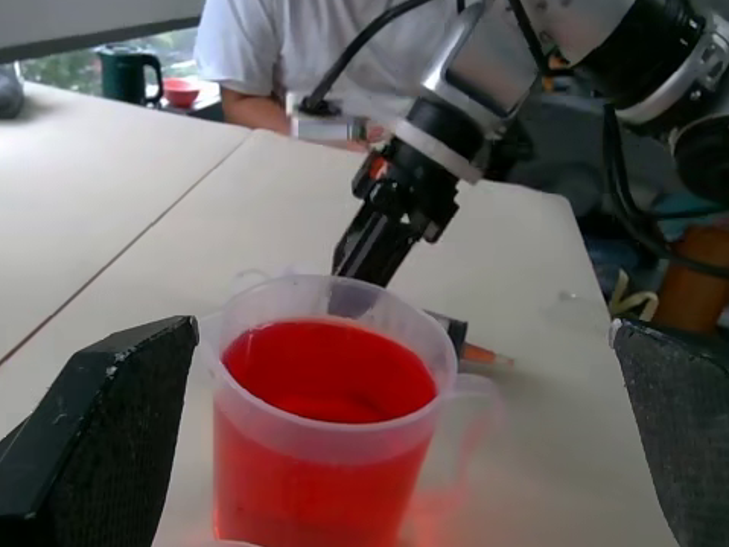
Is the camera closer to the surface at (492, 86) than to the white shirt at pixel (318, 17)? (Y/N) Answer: Y
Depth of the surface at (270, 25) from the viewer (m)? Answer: 0.922 m
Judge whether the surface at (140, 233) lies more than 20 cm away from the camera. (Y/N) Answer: Y
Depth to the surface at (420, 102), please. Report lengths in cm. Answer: 33.3 cm
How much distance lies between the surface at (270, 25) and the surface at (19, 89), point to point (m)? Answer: 0.411 m
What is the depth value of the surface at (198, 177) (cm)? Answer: 57.6 cm
